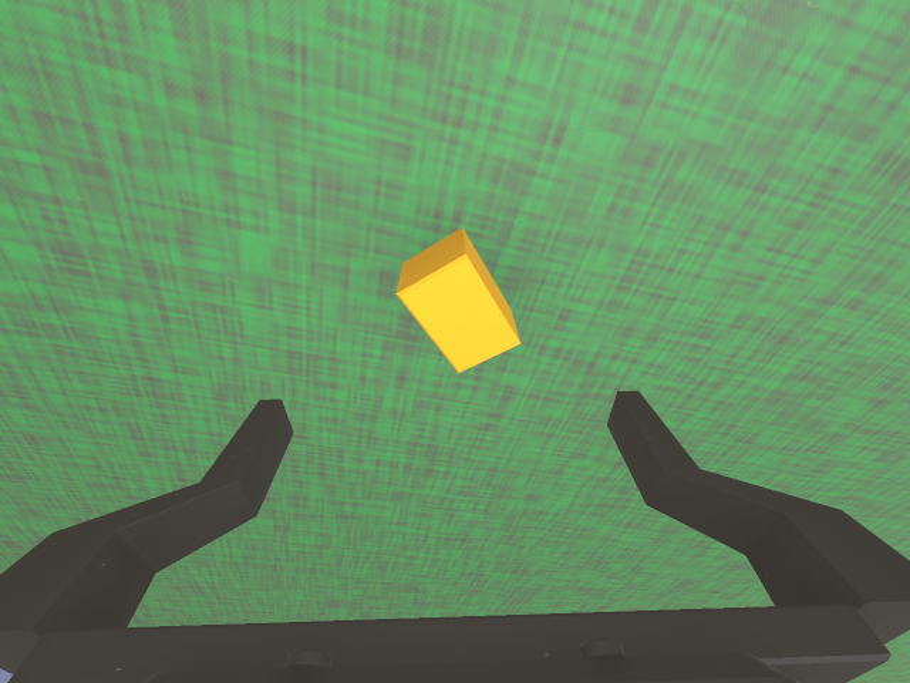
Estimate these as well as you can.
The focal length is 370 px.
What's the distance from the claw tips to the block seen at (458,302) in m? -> 0.049
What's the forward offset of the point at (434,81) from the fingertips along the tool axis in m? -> 0.076
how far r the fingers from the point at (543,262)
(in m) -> 0.087
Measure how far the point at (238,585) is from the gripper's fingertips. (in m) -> 0.353
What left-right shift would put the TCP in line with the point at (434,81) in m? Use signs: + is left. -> 0.004
